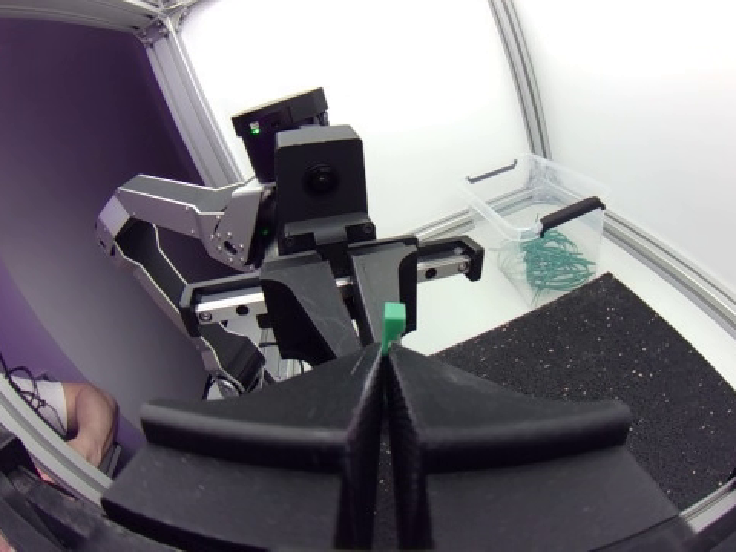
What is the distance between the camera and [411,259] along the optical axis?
0.525 feet

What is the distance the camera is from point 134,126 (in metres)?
1.35

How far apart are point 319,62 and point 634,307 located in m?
0.75

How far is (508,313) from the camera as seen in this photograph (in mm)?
552

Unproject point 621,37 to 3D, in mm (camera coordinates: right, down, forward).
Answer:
(392, -370, 337)

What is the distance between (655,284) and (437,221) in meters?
0.53

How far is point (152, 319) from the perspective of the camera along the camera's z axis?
55.74 inches

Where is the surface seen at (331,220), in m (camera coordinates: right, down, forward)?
(-0.019, -0.029, 0.178)

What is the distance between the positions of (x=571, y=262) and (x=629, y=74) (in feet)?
1.12

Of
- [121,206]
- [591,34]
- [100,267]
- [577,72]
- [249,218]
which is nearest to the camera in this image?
[249,218]

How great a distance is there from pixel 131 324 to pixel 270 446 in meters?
1.66

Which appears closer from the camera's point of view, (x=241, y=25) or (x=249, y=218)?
(x=249, y=218)

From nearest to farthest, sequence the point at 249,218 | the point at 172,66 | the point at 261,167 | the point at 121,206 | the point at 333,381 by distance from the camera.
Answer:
the point at 333,381 → the point at 261,167 → the point at 249,218 → the point at 121,206 → the point at 172,66

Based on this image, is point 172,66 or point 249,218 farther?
point 172,66

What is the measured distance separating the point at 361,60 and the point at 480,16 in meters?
0.30

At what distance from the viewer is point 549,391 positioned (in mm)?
395

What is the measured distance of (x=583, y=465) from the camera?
0.03 meters

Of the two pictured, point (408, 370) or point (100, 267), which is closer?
point (408, 370)

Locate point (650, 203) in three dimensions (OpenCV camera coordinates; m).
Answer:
(0.508, -0.125, 0.465)

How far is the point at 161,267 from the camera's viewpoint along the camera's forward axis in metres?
0.42

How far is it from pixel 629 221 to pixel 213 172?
88.5cm

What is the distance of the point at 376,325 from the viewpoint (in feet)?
0.43

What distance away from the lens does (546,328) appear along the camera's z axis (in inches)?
18.84
